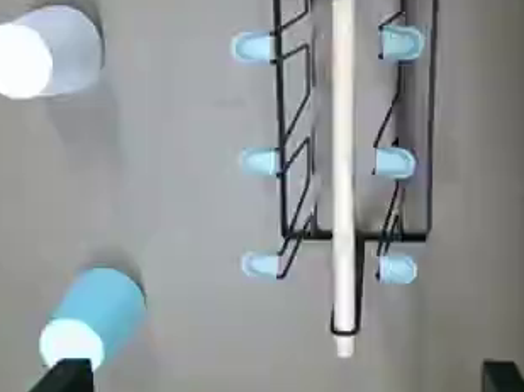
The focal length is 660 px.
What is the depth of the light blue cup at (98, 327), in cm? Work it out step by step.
Physical size ≈ 6.5 cm
Opposite edges: (61, 304), (124, 344)
Size in pixels = √((124 − 61)² + (344 − 304)²) = 75 px
Distance = focal length × physical size ÷ size in pixels = 660 × 6.5 ÷ 75 = 57.2 cm
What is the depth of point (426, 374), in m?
0.63
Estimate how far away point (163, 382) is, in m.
0.65
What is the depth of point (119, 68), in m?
0.57
